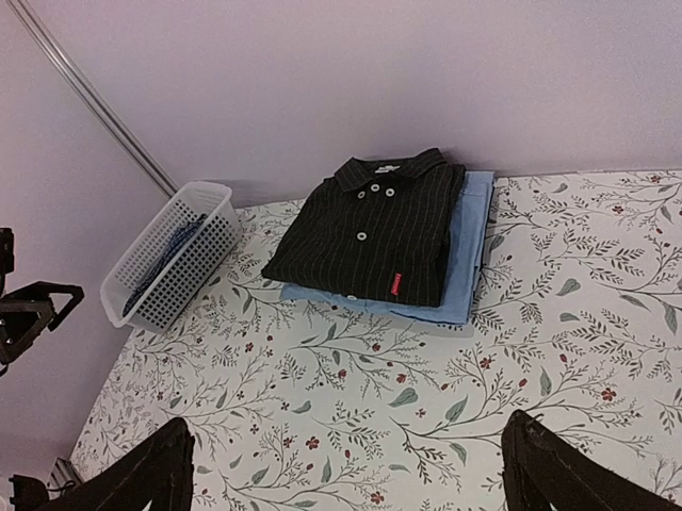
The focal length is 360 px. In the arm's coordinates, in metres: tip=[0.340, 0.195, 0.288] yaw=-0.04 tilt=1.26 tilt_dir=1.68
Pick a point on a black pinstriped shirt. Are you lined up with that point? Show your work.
Black pinstriped shirt: pixel (368, 236)
Where the gripper would land if lowered straight down: (476, 496)
Error right in the image ~ -0.056 m
Error up in the image ~ 0.292 m
Image right, in the arm's axes = (cos(yaw), sin(yaw)) = (cos(-0.04), sin(-0.04)) = (0.999, -0.040)
Image up, in the arm's axes = (-sin(yaw), cos(yaw)) = (0.040, 0.999)
Move = error right * image right + error up * image up = -0.056 * (0.999, -0.040) + 0.292 * (0.040, 0.999) = (-0.044, 0.294) m
Goal = tip + move = (0.340, 0.195) + (-0.044, 0.294) = (0.296, 0.489) m
Distance to move = sqrt((-0.044)**2 + 0.294**2) = 0.297 m
Lined up (within 0.02 m)? 0.297 >= 0.02, so no
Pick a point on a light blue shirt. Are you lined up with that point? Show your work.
Light blue shirt: pixel (470, 213)
Where the gripper would land if lowered straight down: (476, 496)
Error right in the image ~ 0.070 m
Error up in the image ~ 0.314 m
Image right, in the arm's axes = (cos(yaw), sin(yaw)) = (cos(-0.04), sin(-0.04)) = (0.999, -0.040)
Image up, in the arm's axes = (-sin(yaw), cos(yaw)) = (0.040, 0.999)
Move = error right * image right + error up * image up = 0.070 * (0.999, -0.040) + 0.314 * (0.040, 0.999) = (0.082, 0.311) m
Goal = tip + move = (0.340, 0.195) + (0.082, 0.311) = (0.422, 0.506) m
Distance to move = sqrt(0.082**2 + 0.311**2) = 0.322 m
Lined up (within 0.02 m)? 0.322 >= 0.02, so no
